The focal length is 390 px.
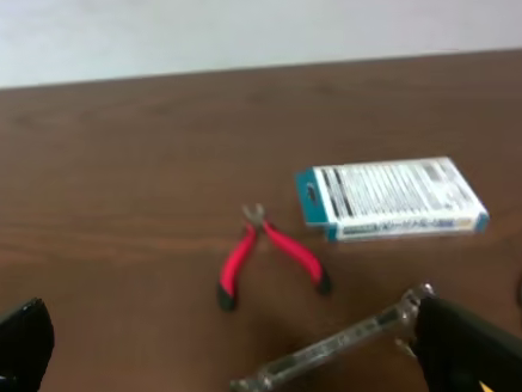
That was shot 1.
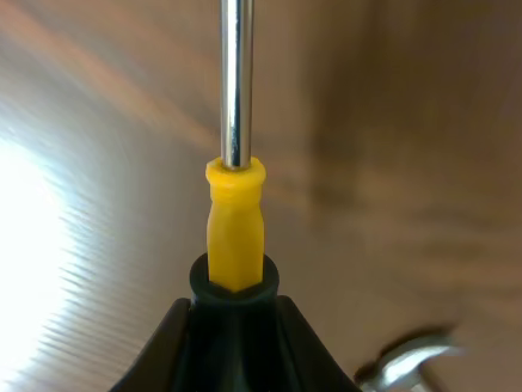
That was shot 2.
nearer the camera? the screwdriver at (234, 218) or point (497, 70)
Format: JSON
{"result": "screwdriver at (234, 218)"}
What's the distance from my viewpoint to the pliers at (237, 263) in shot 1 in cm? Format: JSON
{"result_cm": 32}
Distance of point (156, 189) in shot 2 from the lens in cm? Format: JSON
{"result_cm": 19}
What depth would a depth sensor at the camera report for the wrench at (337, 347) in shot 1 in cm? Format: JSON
{"result_cm": 27}
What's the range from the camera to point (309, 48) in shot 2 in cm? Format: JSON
{"result_cm": 19}
